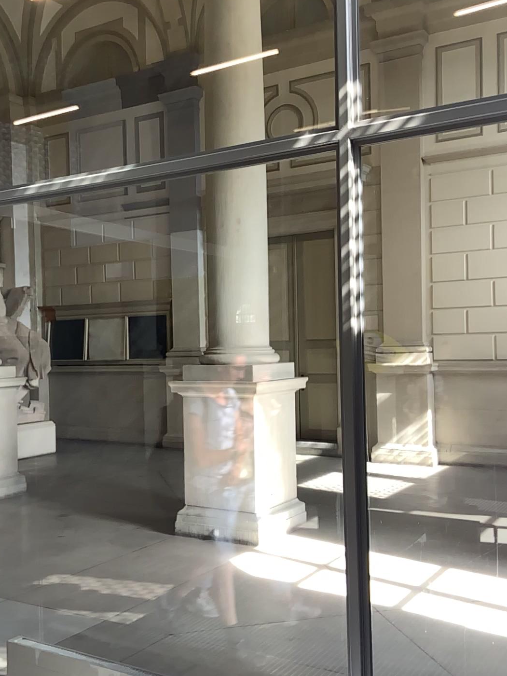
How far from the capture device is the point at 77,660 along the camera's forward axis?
307cm

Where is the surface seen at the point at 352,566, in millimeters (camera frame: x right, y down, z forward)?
(329, 760, 2578)

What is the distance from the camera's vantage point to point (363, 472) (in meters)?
2.55

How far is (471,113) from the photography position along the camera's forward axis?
237cm

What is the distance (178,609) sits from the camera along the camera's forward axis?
470 centimetres

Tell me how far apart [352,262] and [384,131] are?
0.45 meters

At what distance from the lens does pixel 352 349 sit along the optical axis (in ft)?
8.24

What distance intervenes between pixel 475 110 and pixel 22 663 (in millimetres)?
2790

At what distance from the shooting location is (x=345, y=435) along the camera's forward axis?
2.51m

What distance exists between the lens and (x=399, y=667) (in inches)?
148

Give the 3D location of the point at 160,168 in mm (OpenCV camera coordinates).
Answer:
(-357, -653, 2965)

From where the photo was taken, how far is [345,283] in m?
2.49

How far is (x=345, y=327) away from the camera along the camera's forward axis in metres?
2.50

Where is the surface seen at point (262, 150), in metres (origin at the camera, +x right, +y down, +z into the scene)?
(0.03, -0.67, 2.75)
